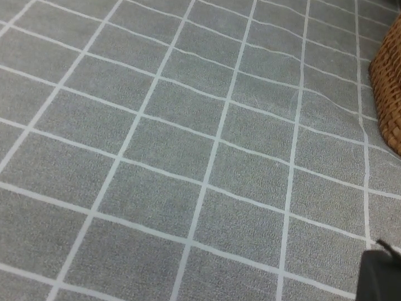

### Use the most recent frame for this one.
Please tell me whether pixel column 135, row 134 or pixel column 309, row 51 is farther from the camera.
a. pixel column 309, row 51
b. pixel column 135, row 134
a

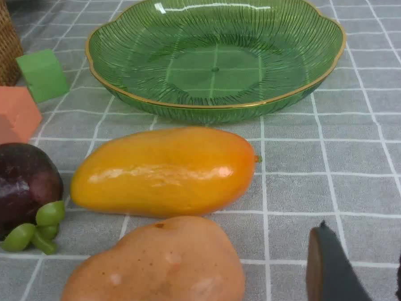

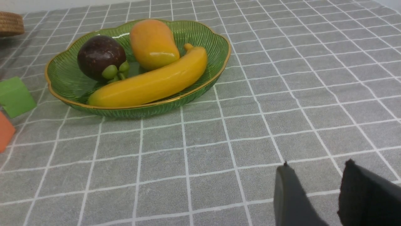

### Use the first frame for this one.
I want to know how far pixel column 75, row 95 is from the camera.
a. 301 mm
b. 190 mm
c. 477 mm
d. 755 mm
a

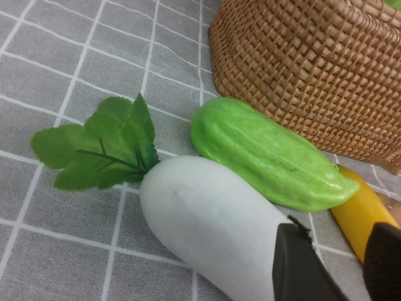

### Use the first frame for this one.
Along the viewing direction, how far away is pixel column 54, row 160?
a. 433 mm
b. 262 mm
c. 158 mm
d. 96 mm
b

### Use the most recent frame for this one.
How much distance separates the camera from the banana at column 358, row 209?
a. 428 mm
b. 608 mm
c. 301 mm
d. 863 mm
c

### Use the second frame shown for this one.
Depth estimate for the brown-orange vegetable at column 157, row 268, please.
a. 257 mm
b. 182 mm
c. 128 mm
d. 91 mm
b

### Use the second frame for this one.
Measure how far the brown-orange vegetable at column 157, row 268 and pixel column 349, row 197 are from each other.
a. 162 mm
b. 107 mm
a

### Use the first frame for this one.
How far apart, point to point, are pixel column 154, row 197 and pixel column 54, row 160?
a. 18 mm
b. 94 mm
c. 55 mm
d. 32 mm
c

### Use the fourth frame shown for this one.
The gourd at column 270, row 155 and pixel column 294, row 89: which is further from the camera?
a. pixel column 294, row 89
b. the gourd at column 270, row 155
a

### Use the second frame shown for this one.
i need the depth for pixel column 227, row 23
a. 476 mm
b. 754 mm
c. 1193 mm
a

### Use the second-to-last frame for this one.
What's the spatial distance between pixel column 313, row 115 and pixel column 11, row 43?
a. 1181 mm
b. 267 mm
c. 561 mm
c

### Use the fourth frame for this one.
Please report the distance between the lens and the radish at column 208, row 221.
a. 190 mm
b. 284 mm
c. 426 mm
a

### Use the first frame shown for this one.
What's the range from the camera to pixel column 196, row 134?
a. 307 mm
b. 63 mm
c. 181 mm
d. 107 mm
a

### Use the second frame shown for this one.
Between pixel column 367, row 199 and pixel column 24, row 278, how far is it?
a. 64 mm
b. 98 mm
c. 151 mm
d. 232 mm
d

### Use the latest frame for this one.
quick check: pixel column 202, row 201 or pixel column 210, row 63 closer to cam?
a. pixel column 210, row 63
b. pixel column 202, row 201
b

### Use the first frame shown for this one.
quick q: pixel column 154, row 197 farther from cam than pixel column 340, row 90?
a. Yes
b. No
b

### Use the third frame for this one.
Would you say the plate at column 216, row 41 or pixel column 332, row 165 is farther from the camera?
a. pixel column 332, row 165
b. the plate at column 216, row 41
b

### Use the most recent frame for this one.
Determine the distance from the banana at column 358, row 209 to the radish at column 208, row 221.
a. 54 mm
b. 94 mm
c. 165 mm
c

